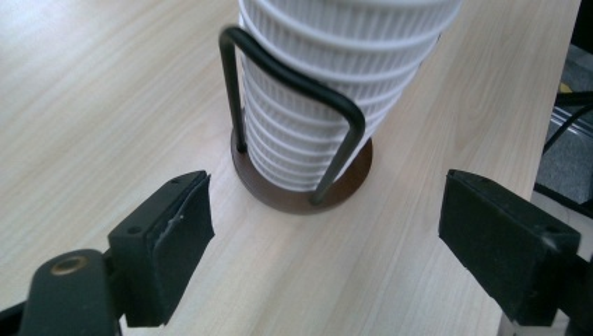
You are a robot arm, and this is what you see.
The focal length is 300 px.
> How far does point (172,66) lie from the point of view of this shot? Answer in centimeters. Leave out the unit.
25.0
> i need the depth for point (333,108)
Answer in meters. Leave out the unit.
0.109
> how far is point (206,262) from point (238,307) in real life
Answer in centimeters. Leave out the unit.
3.5
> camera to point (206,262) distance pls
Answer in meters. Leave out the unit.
0.198
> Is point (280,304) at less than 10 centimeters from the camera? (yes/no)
No.
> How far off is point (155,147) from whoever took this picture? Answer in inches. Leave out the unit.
8.7
